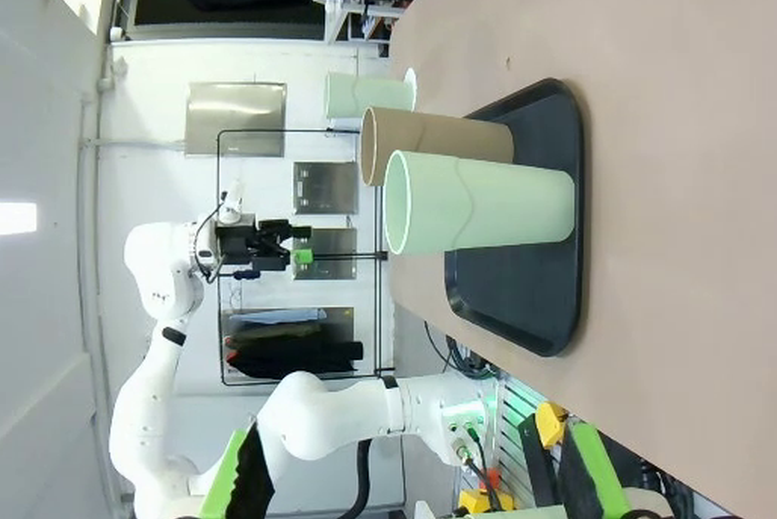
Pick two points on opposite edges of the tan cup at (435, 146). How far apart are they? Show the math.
Physical size: about 16.7 cm
Edges: (362, 146), (513, 146)
Apparent size = 513 - 362 = 151 px
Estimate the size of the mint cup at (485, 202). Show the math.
Physical size: about 17.1 cm
Edges: (384, 202), (575, 202)
Apparent size = 575 - 384 = 191 px
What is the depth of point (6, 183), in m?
2.404
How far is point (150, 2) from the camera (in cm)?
394.5
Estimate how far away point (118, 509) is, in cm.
400.4
